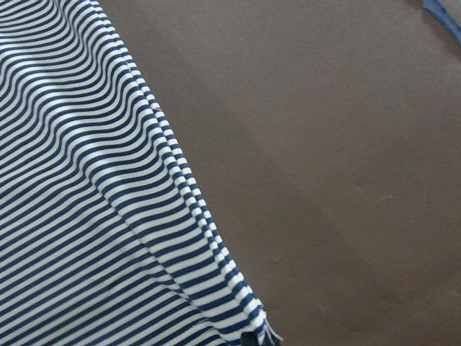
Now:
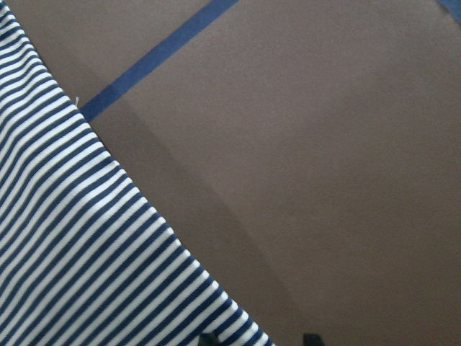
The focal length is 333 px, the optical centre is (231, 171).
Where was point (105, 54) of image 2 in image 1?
out of view
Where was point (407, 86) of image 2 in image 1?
out of view
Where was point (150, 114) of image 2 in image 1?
out of view
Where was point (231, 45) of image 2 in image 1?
out of view
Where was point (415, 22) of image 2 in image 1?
out of view
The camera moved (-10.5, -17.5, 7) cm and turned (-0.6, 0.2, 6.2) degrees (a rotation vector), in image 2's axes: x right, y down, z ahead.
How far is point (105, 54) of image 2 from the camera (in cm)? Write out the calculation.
Same point in image 1: out of view, so can't triangulate
Depth by eye ~ 18.9 cm
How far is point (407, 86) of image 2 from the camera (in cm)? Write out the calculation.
Same point in image 1: out of view, so can't triangulate
Depth by eye ~ 16.5 cm
